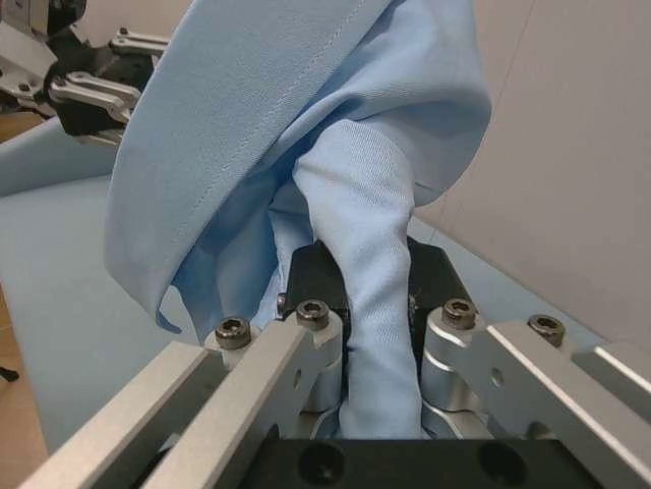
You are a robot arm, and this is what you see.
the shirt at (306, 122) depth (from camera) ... 16.1 cm.
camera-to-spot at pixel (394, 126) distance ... 15.9 cm.
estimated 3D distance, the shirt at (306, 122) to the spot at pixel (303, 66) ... 2.2 cm.
